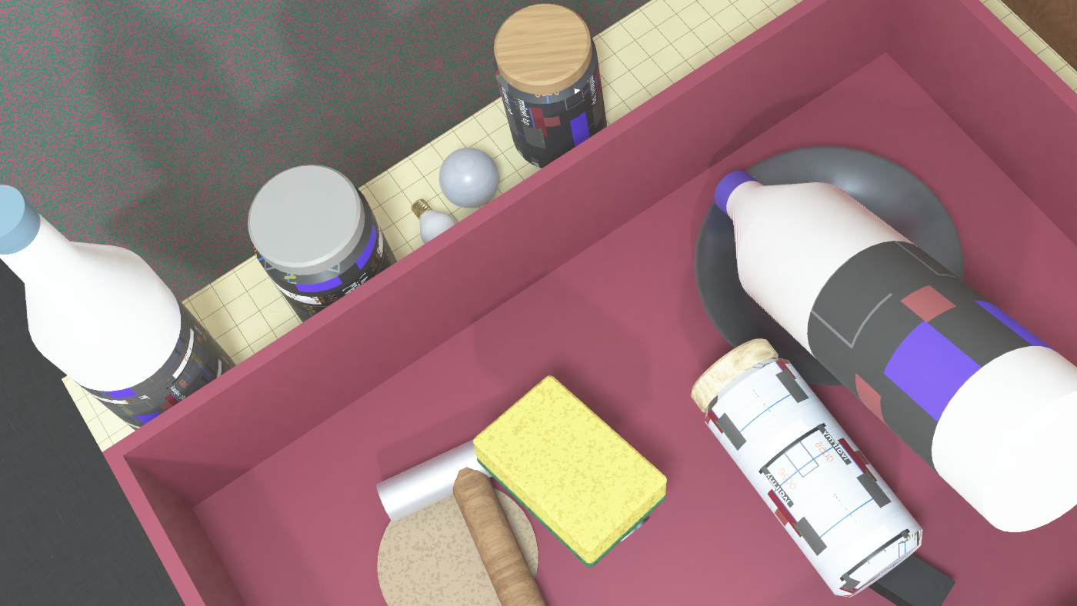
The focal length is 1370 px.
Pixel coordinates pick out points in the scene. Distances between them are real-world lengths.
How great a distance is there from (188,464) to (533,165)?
1.053ft

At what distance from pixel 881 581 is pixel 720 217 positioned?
0.263 meters

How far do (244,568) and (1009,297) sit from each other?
0.531 metres

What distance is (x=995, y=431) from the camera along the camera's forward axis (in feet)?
2.196

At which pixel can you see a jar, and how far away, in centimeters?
(316, 237), 81.7 centimeters

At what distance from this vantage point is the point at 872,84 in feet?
3.216

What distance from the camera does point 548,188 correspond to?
85.5 cm

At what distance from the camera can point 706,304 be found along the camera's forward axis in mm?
903

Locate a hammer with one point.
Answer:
(476,514)

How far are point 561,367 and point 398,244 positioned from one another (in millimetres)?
153

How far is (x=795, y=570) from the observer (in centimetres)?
85.0

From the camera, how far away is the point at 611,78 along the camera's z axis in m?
1.012

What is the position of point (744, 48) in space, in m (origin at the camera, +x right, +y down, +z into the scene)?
(0.130, -0.161, 0.868)

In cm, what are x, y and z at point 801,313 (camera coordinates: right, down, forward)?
(15.2, 0.6, 79.7)

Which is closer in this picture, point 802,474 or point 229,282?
point 802,474

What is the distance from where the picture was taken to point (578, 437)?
801mm

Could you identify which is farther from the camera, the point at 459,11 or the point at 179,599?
the point at 179,599

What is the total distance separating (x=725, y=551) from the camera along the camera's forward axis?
860 millimetres

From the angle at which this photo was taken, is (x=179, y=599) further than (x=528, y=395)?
Yes
